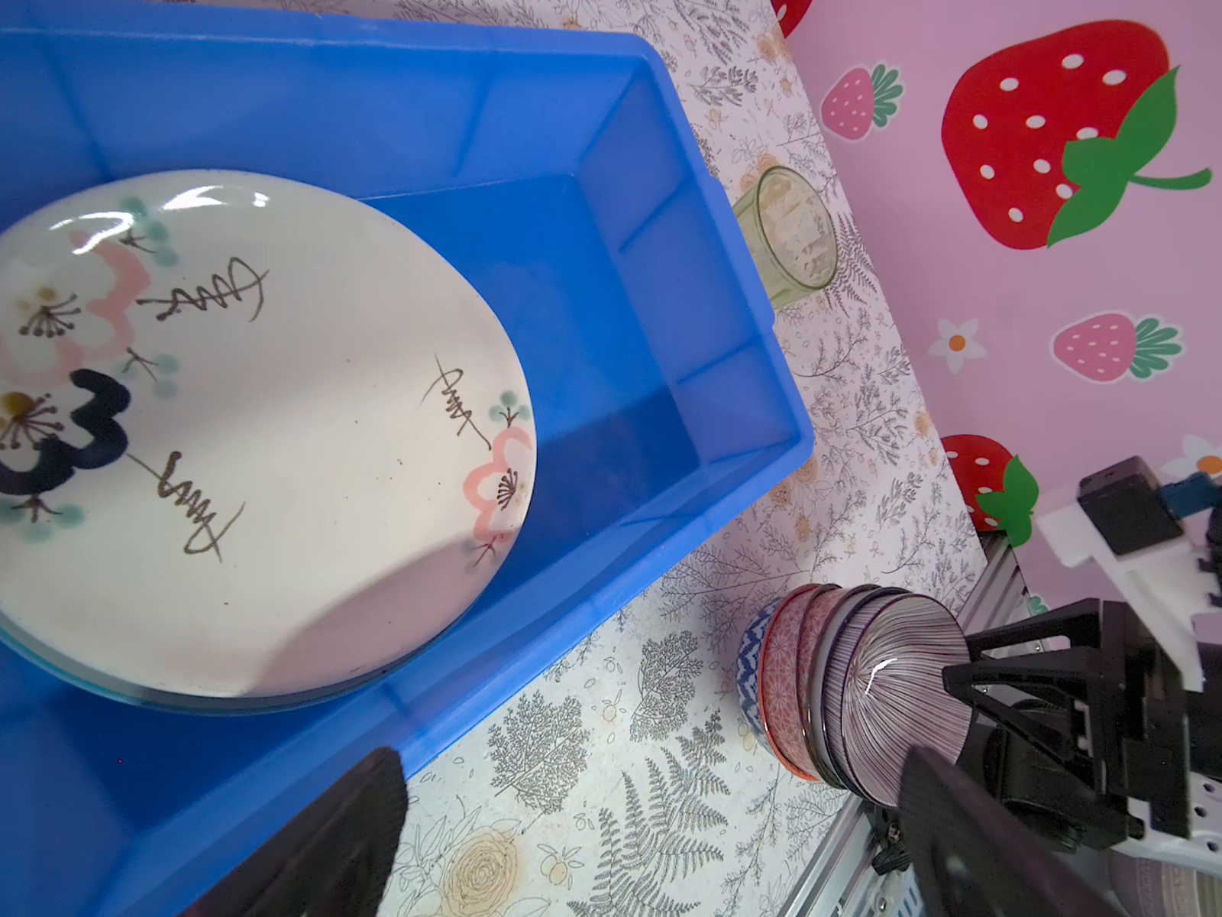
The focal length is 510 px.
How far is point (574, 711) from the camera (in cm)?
30.7
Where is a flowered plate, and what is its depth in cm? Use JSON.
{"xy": [243, 431], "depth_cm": 21.1}
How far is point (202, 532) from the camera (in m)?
0.20
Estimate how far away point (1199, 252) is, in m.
0.45
